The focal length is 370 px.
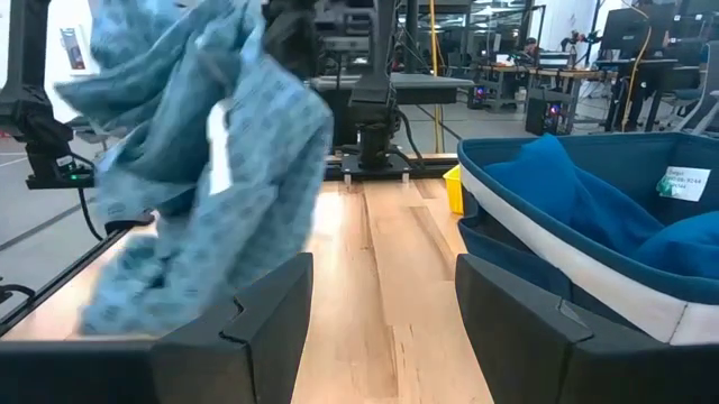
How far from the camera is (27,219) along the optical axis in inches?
94.29

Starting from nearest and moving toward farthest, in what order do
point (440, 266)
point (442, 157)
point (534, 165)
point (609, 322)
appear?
point (609, 322) → point (534, 165) → point (440, 266) → point (442, 157)

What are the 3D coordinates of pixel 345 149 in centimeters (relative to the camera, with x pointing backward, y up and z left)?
(-78.0, 11.5, 2.3)

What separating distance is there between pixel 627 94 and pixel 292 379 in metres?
4.335

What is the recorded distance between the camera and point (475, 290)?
3.53 inches

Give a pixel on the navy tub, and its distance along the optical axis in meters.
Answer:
[584,264], 0.192 meters

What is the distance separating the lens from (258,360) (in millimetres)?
65

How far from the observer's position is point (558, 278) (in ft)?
0.715

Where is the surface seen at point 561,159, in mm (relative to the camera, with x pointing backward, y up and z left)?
(-322, 39, -182)

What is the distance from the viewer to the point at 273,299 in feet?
0.246

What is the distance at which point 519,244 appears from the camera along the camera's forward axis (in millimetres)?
255

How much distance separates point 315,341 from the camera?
0.304 metres

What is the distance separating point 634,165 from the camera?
1.422ft

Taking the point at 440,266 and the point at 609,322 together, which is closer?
the point at 609,322

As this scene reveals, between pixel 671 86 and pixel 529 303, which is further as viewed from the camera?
pixel 671 86

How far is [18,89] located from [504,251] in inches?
30.73

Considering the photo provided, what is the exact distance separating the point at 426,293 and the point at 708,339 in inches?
8.70

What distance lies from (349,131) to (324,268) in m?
0.637
